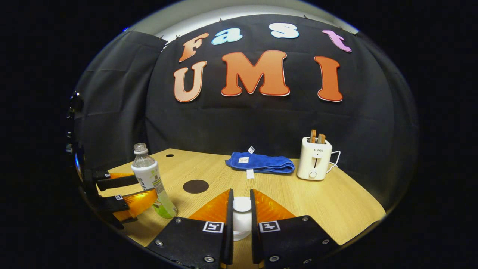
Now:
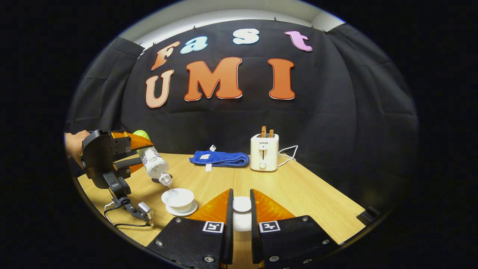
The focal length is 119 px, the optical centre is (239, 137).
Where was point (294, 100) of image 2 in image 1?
[341, 103]
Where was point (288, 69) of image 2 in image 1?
[334, 69]
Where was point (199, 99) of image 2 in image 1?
[240, 95]
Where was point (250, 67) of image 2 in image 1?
[296, 63]
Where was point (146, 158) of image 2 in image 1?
moved
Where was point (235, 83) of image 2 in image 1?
[281, 78]
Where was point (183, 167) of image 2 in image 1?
[220, 171]
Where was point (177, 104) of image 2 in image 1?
[212, 99]
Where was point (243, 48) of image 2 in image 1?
[284, 42]
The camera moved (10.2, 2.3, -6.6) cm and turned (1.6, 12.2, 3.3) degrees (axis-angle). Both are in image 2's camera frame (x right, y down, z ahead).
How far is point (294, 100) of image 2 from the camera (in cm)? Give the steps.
Match in image 1: (341, 103)
Lens distortion: too large to triangulate
Depth ~ 59.0 cm
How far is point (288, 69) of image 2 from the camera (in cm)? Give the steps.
Match in image 1: (334, 69)
Lens distortion: too large to triangulate
Depth ~ 54.4 cm
